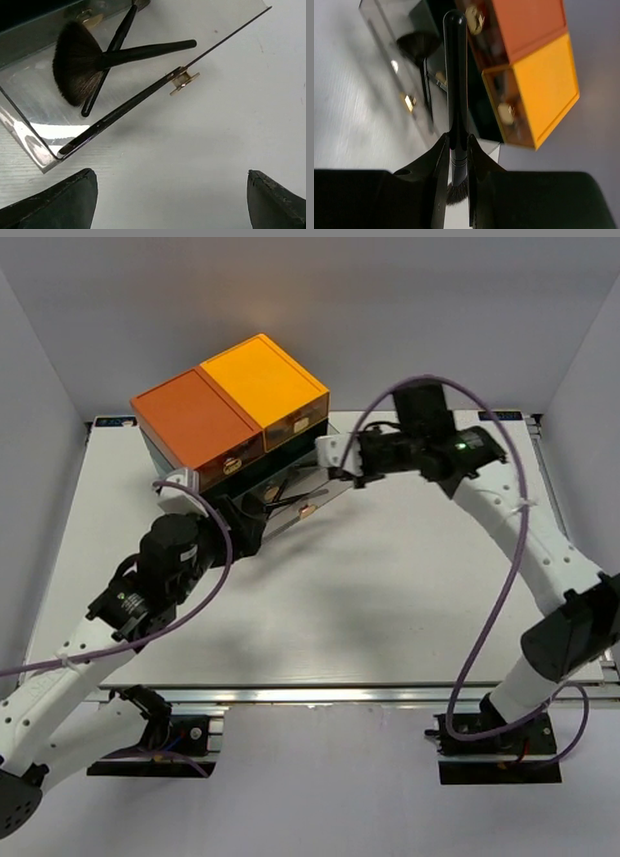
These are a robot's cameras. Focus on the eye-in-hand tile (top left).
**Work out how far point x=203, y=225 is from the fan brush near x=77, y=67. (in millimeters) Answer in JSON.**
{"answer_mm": 272}

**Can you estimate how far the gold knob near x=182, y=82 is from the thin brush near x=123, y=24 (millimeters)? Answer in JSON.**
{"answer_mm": 90}

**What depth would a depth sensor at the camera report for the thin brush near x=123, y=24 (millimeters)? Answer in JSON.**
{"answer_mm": 349}

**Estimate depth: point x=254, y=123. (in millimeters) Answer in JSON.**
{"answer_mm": 528}

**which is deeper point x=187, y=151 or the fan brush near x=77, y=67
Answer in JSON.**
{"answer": "point x=187, y=151"}

